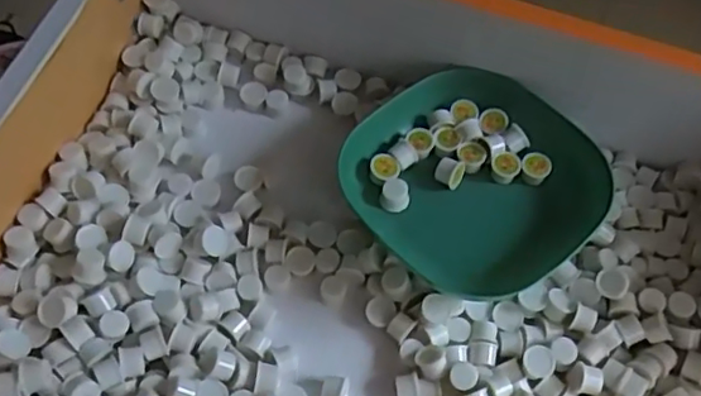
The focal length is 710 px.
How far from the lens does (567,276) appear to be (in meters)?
0.40

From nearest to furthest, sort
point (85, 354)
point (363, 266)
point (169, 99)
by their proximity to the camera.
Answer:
point (85, 354)
point (363, 266)
point (169, 99)

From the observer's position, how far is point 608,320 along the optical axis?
0.39 m

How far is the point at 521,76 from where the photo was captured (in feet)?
1.52

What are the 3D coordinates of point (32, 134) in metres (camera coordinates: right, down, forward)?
(-0.177, -0.035, 0.395)

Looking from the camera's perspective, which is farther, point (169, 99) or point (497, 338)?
point (169, 99)

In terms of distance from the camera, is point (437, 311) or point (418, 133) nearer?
point (437, 311)

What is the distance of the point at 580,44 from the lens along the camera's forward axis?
45.6cm

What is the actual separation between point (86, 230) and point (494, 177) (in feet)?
0.78

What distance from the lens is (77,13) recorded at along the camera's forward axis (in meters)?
0.40

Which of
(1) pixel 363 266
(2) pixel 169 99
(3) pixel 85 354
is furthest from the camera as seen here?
(2) pixel 169 99

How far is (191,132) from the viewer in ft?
1.48

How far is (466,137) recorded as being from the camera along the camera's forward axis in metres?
0.42

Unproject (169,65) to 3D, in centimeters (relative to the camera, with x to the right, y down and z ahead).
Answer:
(-11.7, -8.6, 46.0)

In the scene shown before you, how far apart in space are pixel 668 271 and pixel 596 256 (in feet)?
0.16

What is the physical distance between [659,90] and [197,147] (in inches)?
11.55

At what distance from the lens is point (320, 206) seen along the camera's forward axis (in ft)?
1.41

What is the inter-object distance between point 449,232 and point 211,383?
0.511ft

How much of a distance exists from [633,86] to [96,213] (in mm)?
337

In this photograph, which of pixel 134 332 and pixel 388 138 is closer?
pixel 134 332

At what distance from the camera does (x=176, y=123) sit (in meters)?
0.45

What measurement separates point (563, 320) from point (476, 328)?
0.05 metres

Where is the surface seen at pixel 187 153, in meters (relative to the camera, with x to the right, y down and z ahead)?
(-0.102, -0.028, 0.444)
